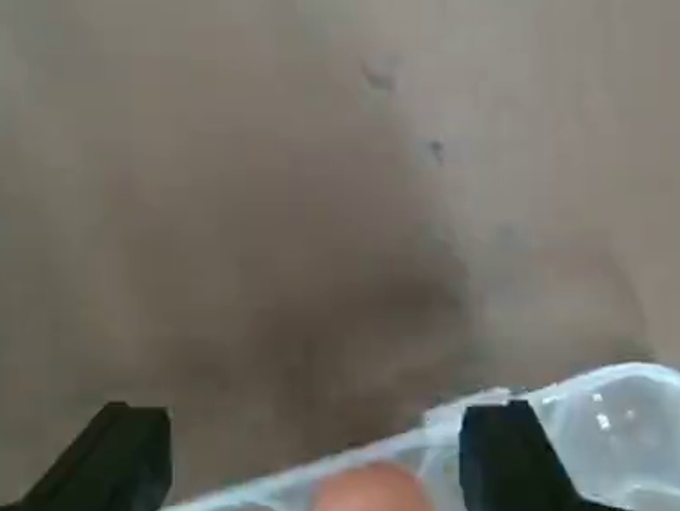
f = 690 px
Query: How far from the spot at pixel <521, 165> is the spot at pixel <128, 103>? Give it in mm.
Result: 147
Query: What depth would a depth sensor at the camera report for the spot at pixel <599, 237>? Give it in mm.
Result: 253
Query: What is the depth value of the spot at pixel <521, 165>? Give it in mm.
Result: 248
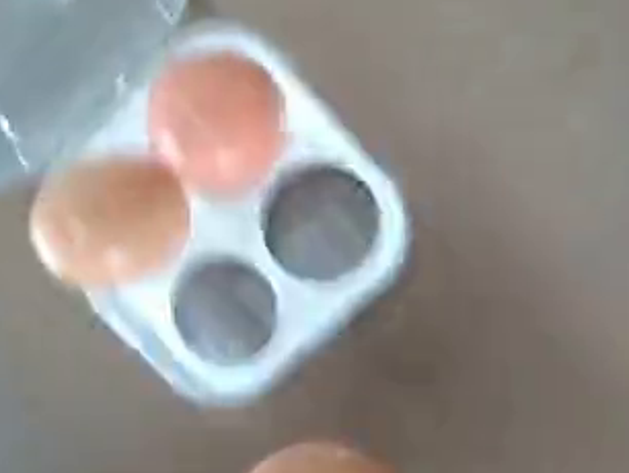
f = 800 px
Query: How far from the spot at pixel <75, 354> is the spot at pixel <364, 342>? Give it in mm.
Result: 116
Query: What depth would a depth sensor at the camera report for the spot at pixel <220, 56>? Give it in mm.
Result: 256
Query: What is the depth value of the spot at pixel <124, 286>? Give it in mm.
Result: 279
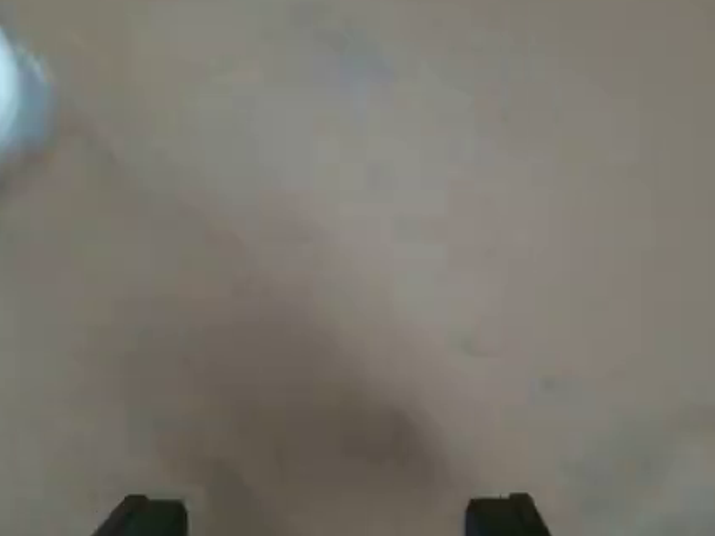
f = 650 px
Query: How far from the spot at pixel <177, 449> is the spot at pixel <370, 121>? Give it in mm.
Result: 148
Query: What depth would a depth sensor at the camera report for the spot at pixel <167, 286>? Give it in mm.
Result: 251
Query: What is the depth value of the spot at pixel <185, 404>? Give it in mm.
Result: 253
